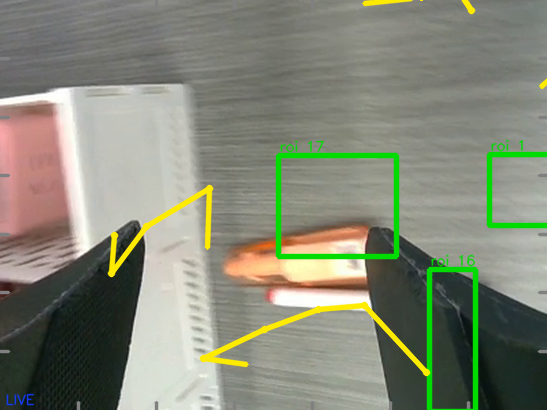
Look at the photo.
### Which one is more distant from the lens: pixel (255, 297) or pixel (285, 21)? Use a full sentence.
In this photo, of pixel (255, 297) and pixel (285, 21), the more distant one is pixel (255, 297).

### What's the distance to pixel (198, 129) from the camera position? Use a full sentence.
Relative to the camera, pixel (198, 129) sits at a depth of 11.4 in.

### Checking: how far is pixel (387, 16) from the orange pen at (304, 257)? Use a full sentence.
The actual distance between pixel (387, 16) and the orange pen at (304, 257) is close to 4.7 in.

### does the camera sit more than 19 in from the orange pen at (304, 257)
no

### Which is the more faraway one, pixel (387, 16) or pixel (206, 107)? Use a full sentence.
As for pixel (387, 16) and pixel (206, 107), the farther away is pixel (206, 107).

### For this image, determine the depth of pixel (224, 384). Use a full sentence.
Measured from the camera, pixel (224, 384) is 12.6 in away.

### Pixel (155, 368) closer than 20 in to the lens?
yes

